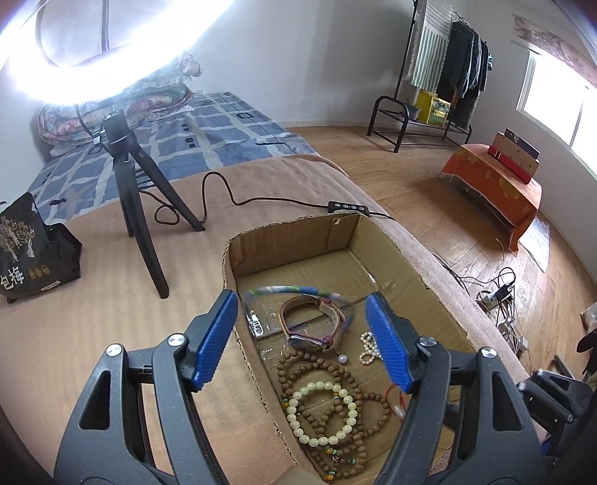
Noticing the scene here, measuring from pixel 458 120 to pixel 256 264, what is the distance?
8.075ft

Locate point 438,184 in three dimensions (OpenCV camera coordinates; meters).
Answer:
(0.906, -0.339, 1.280)

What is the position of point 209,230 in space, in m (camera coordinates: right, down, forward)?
(-0.128, -0.007, 0.309)

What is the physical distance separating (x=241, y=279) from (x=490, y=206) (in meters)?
1.541

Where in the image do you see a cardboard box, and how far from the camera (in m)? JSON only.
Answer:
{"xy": [284, 239], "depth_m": 0.249}

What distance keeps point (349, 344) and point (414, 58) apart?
6.073 ft

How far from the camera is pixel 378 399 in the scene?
0.162 m

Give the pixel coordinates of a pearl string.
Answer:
(369, 347)

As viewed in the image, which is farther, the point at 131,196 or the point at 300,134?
the point at 300,134

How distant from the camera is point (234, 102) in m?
0.923

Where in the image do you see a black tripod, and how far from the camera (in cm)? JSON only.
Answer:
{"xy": [131, 179], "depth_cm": 17.6}

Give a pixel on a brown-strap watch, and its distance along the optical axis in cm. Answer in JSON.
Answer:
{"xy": [313, 328], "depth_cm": 21.7}

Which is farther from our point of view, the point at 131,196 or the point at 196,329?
the point at 131,196

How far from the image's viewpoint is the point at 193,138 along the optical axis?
0.576m

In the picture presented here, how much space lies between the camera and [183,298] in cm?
22.9

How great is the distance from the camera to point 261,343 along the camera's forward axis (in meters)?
0.200

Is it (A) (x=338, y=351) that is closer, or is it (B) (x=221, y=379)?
(B) (x=221, y=379)

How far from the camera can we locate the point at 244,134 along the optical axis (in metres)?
0.615

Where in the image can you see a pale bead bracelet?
(321, 414)

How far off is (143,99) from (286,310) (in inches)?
37.21

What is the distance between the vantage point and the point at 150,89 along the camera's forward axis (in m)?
0.611

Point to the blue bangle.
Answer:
[298,290]

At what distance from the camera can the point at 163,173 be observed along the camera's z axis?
42.4cm
